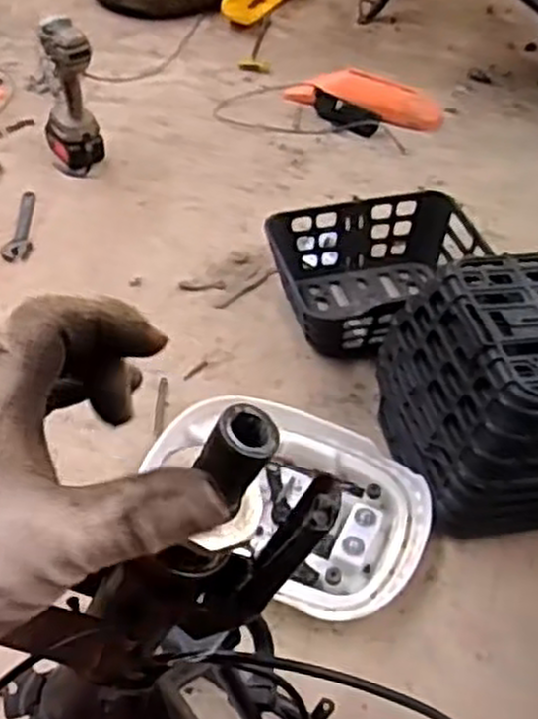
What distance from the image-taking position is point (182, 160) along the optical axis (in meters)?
1.753

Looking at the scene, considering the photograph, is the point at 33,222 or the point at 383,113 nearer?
the point at 33,222

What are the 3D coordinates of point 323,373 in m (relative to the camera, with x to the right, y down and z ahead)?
(0.087, 0.027, 1.291)

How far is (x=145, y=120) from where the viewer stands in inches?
73.39

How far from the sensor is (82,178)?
168.2cm

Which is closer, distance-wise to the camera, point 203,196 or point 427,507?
point 427,507

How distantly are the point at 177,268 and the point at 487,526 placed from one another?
2.407 ft

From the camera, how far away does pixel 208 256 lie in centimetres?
148.9

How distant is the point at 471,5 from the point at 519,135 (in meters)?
0.722

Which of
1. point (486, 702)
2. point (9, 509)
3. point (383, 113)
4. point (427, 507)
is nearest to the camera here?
point (9, 509)

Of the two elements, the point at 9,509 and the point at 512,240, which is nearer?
the point at 9,509

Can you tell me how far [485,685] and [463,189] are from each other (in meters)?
1.144

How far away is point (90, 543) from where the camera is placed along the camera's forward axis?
23.6cm

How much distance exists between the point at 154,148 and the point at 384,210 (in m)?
0.596

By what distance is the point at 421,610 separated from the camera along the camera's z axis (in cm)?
98.3

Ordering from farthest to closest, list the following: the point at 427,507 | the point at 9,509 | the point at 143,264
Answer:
the point at 143,264
the point at 427,507
the point at 9,509

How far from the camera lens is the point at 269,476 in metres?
1.104

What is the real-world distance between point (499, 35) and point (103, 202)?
125.9cm

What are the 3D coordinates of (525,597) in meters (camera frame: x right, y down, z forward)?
(0.336, 0.314, 1.014)

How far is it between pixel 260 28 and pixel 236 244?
1000mm

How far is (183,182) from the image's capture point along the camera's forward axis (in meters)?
1.677

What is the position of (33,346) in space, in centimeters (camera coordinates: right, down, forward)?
(-7.7, -0.4, 25.3)

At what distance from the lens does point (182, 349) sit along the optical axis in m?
1.328
